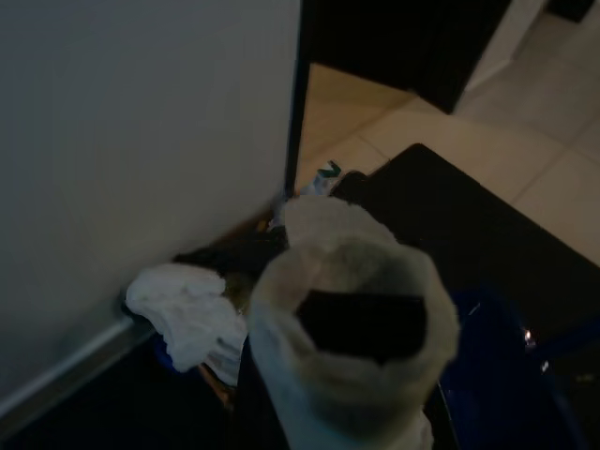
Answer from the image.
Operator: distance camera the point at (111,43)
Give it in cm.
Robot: 34.6 cm
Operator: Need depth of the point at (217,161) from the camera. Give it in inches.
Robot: 22.7 in
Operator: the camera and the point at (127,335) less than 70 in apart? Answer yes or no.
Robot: yes
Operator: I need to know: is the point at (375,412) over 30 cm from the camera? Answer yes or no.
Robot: no
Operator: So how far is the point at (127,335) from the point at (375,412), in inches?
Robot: 27.5 in
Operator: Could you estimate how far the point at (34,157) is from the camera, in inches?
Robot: 14.4 in
